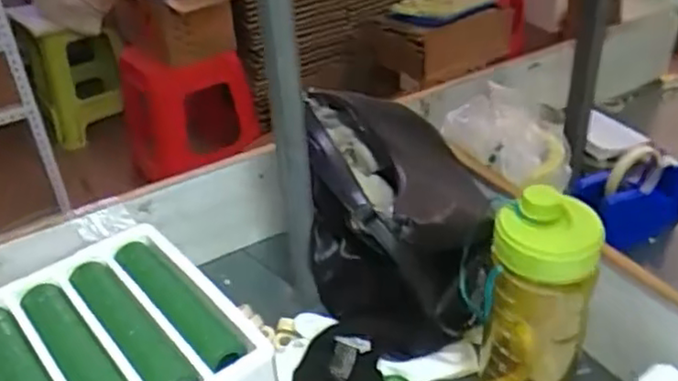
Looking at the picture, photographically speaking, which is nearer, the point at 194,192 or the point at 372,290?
the point at 372,290

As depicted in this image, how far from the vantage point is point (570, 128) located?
0.905 m

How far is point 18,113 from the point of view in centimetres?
178.7

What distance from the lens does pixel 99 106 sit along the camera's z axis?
225.7 centimetres

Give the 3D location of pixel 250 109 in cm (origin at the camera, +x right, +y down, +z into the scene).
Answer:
(-27.1, -24.8, 209.5)

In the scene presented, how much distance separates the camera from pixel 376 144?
76.2cm

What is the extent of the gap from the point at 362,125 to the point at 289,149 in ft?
0.316

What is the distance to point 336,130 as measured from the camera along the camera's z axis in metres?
0.765

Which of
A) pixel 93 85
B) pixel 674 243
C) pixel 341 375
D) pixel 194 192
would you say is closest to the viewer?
pixel 341 375

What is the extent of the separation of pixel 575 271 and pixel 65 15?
2054mm

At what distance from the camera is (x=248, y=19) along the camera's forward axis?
1.896 meters

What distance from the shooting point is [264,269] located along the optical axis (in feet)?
2.807

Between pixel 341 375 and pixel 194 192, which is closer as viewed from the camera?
pixel 341 375

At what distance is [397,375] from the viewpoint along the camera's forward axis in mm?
669

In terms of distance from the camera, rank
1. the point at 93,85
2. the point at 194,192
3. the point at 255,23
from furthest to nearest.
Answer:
the point at 93,85, the point at 255,23, the point at 194,192

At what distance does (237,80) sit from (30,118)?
1.879 ft

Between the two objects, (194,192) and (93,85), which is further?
(93,85)

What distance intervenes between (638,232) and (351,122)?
37.1 centimetres

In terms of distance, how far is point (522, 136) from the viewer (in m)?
0.765

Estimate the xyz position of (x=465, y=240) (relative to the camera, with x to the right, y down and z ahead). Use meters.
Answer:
(0.113, 0.045, 0.610)

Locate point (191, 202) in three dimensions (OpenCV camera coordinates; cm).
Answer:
(-17.6, 1.5, 81.2)

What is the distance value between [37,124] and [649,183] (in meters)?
1.628

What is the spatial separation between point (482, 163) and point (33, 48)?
1911mm
